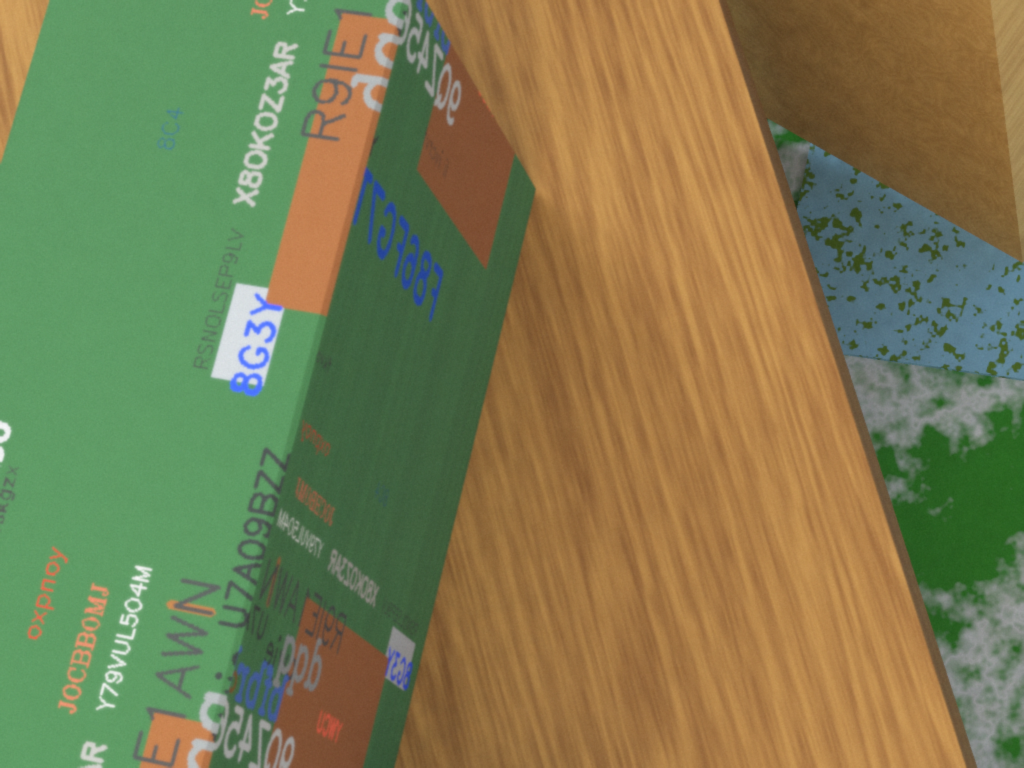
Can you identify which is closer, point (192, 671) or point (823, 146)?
point (192, 671)

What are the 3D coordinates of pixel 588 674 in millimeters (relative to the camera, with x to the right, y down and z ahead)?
(13, 51, 463)

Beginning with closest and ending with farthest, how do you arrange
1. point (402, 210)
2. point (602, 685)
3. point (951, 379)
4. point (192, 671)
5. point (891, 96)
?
1. point (192, 671)
2. point (402, 210)
3. point (602, 685)
4. point (891, 96)
5. point (951, 379)

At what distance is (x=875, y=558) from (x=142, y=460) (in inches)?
5.31

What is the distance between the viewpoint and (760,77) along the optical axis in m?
0.806

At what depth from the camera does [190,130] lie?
0.409 m

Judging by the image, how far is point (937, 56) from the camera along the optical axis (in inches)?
27.24

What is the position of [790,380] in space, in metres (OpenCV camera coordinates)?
(0.049, -0.001, 0.470)

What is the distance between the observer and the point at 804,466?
465 mm

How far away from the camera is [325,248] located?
39.8 cm

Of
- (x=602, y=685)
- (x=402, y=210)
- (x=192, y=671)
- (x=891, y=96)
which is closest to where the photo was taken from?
(x=192, y=671)

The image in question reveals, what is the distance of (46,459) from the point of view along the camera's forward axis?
39.8 cm

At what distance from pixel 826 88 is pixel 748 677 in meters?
0.351

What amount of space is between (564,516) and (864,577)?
55 millimetres

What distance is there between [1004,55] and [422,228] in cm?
28.1

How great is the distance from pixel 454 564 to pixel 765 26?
12.82 inches

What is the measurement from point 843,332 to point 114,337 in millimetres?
443

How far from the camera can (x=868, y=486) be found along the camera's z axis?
46.2cm

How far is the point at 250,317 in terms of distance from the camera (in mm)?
398

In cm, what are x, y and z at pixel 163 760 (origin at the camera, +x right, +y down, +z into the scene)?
(-5.0, 5.4, 38.0)

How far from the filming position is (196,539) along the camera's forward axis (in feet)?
1.276

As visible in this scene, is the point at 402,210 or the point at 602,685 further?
the point at 602,685
